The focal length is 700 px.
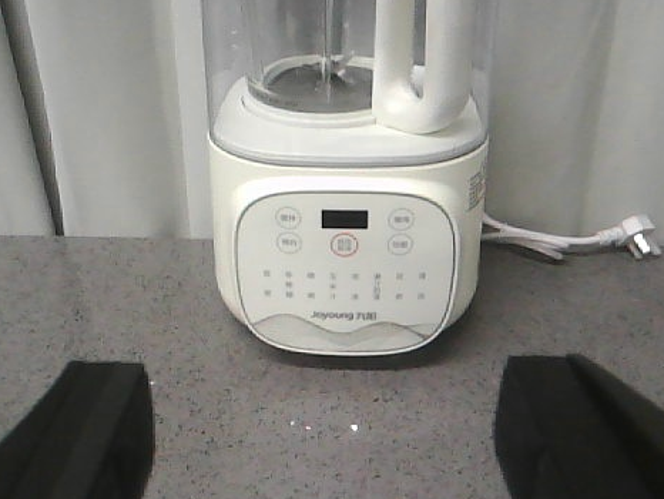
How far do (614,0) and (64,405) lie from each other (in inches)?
23.52

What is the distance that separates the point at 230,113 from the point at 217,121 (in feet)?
0.04

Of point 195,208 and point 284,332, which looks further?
point 195,208

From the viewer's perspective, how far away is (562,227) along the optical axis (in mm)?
666

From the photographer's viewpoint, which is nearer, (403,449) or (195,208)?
(403,449)

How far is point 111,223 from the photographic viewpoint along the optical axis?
683 mm

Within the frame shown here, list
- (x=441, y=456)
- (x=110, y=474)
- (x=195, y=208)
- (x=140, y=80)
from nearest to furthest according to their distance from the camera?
(x=110, y=474)
(x=441, y=456)
(x=140, y=80)
(x=195, y=208)

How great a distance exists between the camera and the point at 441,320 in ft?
1.61

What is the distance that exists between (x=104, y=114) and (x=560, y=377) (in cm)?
59.0

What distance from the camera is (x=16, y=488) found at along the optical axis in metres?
0.08

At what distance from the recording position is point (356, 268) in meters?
0.47

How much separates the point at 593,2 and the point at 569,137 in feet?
0.38

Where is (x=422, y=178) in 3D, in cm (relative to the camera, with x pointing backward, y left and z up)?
(-44.3, -5.7, 4.5)

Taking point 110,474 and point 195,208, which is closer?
point 110,474

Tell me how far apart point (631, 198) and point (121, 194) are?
47.5 centimetres

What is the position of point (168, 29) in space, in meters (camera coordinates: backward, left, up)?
(-0.599, 0.140, 0.189)

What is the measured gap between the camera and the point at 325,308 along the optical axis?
48.7 cm

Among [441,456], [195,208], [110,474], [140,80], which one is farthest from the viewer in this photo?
[195,208]

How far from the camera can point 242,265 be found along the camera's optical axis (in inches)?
18.78

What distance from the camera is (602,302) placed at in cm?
59.1

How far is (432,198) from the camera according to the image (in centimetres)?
44.4

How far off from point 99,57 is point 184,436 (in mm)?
332

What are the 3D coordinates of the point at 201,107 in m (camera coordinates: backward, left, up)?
(-0.617, 0.115, 0.125)
